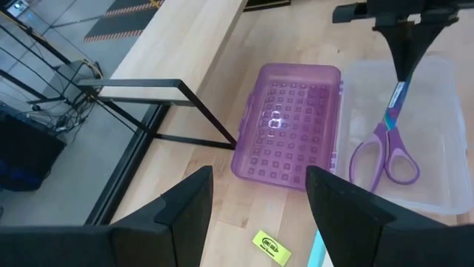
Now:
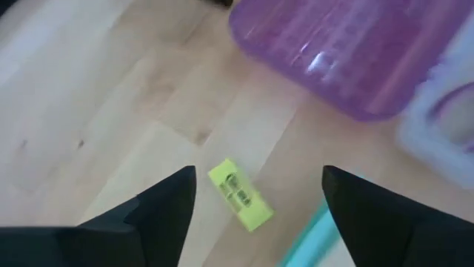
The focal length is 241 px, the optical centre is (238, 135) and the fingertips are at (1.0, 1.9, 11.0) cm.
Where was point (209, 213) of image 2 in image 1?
[260, 262]
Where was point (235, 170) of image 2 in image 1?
[266, 235]
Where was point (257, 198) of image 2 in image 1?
[280, 246]
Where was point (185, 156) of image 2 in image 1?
[238, 236]
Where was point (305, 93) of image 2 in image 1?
[287, 190]
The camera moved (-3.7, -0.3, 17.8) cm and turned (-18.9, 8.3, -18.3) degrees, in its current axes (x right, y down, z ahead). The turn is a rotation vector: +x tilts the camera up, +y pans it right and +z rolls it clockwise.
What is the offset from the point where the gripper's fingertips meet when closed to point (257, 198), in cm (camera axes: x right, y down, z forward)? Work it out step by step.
Same point in image 1: (280, 246)
Lens distortion: small
Corrected for the turn = (280, 246) rotated by (18.9, -8.3, 18.3) degrees = (221, 162)
Parallax in x = 221 - 257 = -36 px
Pixels from centre = 221 - 238 = -17 px
Depth = (focal length * move right - pixels from centre * move ahead) / parallax = (241 * (-3.7) - (-17) * 17.8) / (-36) = (-891.7 - (-302.6)) / (-36) = -589.1 / (-36) = 16.4 cm
Right of the camera = (x - centre x) * depth / focal length = (257 - 238) * 16.4 / 241 = 1.3 cm
Down from the camera = (y - centre y) * depth / focal length = (198 - 135) * 16.4 / 241 = 4.3 cm
Offset = (right, down, depth) - fingertips = (1.3, 4.3, 16.4) - (1.0, 1.9, 11.0) = (0.3, 2.4, 5.4) cm
Between the fingers? no
